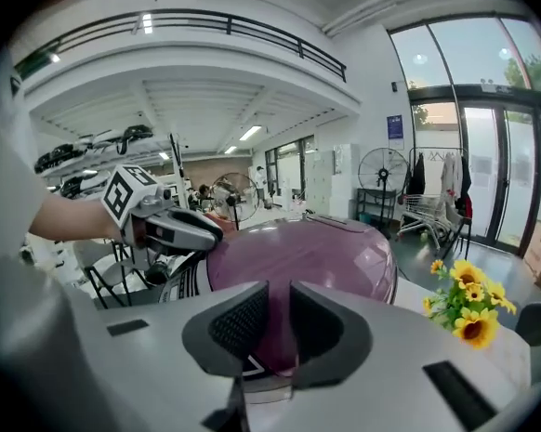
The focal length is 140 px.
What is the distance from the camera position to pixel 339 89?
1872 millimetres

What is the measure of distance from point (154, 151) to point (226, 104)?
180.3cm

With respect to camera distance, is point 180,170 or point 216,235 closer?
point 216,235

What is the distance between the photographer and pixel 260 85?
1.891 metres

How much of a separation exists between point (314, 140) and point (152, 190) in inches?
168.49

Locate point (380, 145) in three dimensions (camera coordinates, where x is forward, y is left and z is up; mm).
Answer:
(2168, -2182, 1422)

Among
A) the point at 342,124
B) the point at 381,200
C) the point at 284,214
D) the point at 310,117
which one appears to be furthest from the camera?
the point at 284,214

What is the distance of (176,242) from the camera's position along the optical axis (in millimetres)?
172

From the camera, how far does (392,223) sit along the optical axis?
228.6 cm

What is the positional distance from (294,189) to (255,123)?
8.696ft

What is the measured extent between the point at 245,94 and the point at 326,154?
83.77 inches

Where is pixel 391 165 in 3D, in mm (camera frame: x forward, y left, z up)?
(2079, -2318, 971)

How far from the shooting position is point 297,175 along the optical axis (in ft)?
15.856

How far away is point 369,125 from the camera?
88.17 inches

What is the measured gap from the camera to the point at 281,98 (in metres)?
2.328

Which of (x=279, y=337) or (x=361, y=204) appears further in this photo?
(x=361, y=204)

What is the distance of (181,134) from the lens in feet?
11.626

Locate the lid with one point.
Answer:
(307,250)
